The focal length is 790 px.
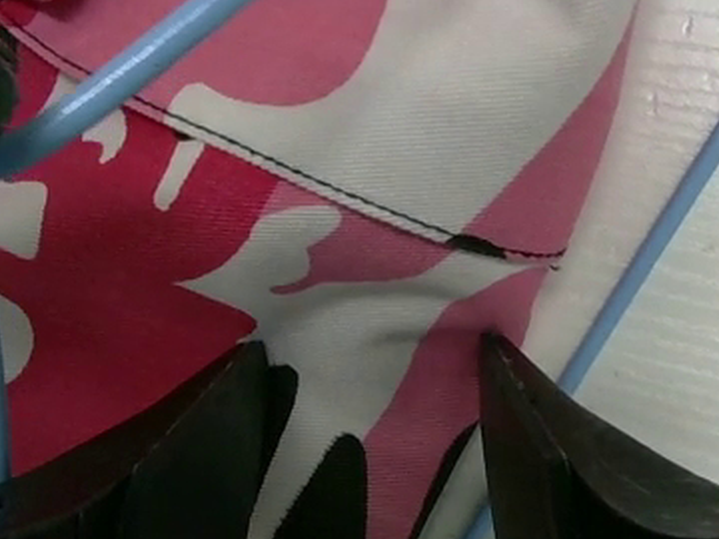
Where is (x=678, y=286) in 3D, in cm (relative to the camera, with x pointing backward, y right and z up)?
(-14.2, 5.9, -0.3)

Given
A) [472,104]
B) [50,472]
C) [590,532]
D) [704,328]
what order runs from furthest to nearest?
1. [704,328]
2. [472,104]
3. [50,472]
4. [590,532]

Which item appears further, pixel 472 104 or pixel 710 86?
pixel 710 86

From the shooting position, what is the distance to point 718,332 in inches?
5.49

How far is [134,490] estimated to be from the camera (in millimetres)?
83

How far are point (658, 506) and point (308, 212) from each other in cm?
6.6

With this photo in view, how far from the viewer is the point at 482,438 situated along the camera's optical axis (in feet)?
0.500

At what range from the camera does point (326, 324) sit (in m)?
0.132

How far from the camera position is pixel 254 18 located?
13.1 cm

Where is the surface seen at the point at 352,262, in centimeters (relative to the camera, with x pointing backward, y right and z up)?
(-12.1, -0.1, 0.1)

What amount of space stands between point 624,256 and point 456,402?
4.2 centimetres

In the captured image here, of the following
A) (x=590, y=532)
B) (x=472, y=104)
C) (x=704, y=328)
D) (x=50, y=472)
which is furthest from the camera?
(x=704, y=328)

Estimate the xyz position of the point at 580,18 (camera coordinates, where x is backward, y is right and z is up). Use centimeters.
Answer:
(-10.7, 3.1, 3.5)

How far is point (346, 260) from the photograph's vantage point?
12.1 cm

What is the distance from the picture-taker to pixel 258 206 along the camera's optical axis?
0.398 ft

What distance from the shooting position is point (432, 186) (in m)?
0.114

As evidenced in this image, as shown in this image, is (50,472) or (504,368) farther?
(504,368)

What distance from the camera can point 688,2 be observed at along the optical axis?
14.3 cm

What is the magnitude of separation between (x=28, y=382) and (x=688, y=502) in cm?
11.0

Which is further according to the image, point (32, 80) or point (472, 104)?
point (32, 80)

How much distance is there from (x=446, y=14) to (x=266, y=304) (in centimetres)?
5.3

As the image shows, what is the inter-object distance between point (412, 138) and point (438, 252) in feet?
0.056

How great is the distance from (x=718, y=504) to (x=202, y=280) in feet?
0.273
